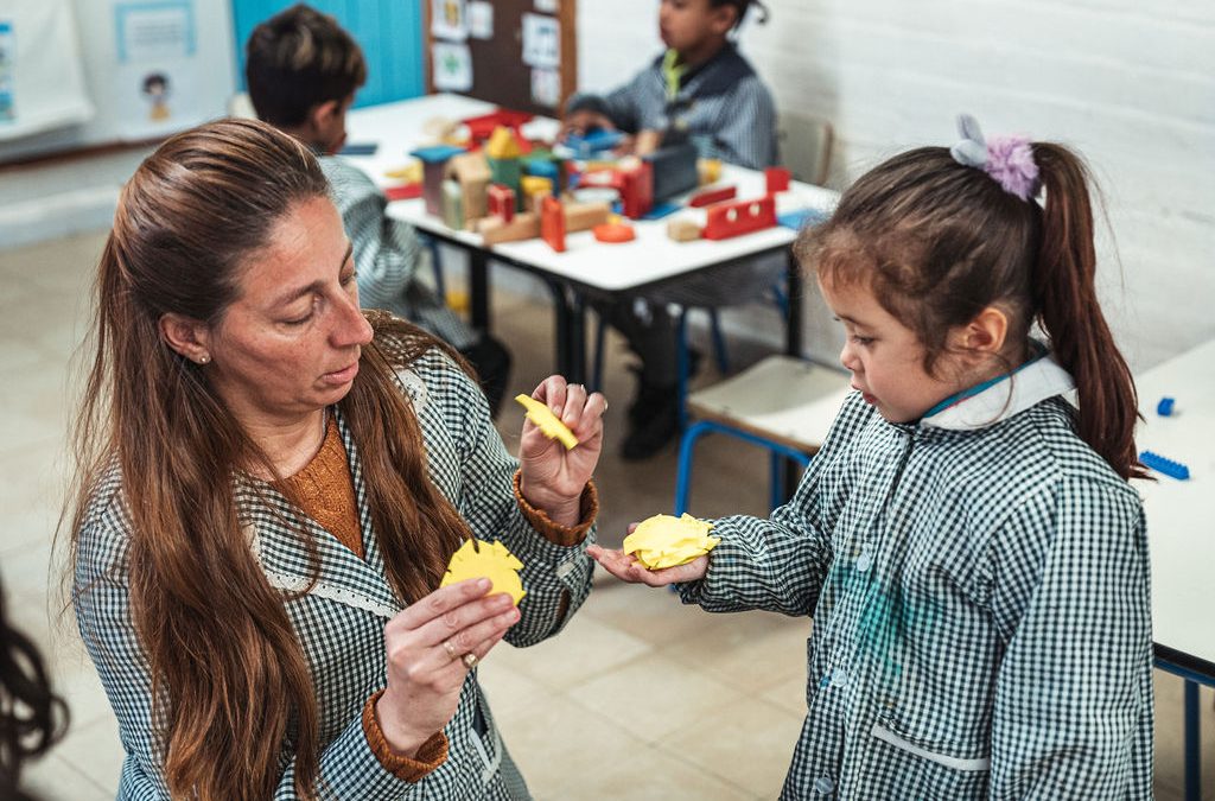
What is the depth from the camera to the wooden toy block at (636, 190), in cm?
380.3
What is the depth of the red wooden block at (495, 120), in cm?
462.5
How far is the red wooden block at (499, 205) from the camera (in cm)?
366.2
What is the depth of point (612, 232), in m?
3.627
